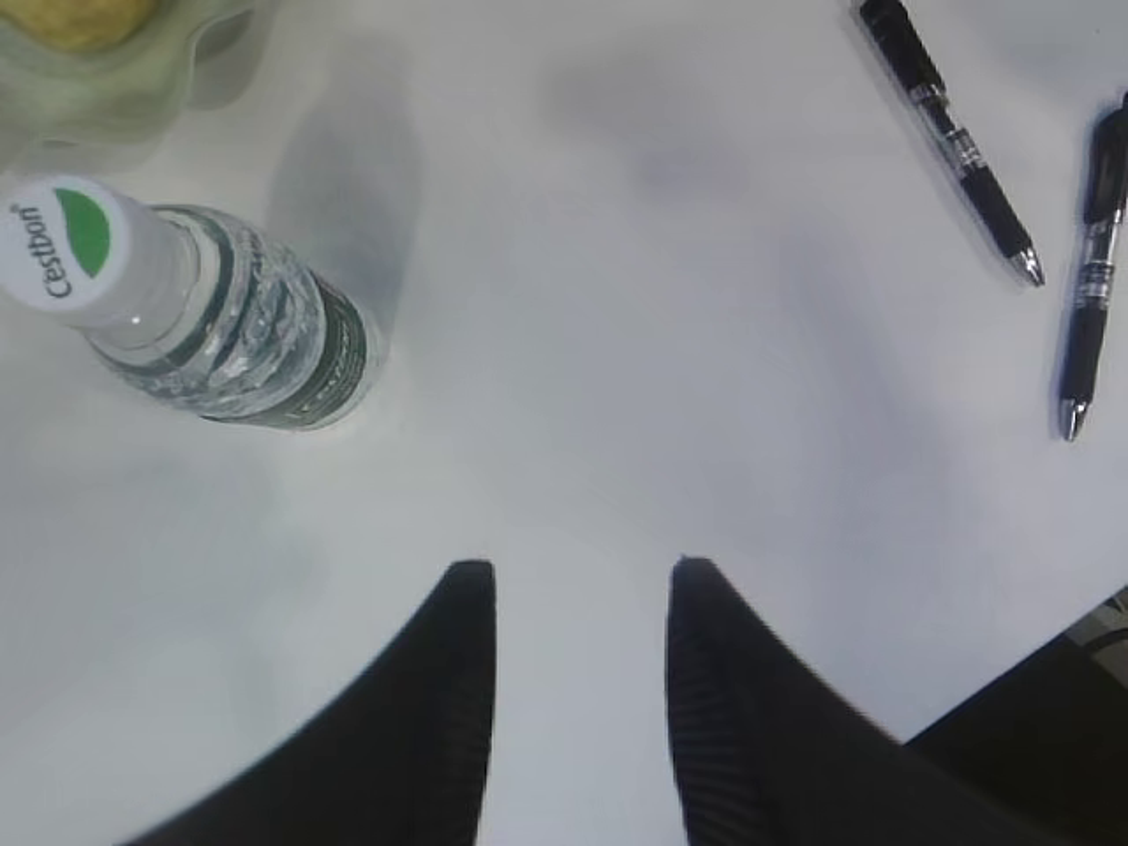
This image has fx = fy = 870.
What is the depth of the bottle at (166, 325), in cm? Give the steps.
Physical span ≈ 5.5 cm
Endpoints: (132, 384), (231, 217)
Span in pixels = sqrt((231 - 132)^2 + (384 - 217)^2) = 194 px
Distance = focal length * physical span / span in pixels = 870 * 5.5 / 194 = 24.7 cm
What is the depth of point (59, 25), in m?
0.344
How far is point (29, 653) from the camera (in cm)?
36.1
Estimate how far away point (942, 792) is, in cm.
6.9
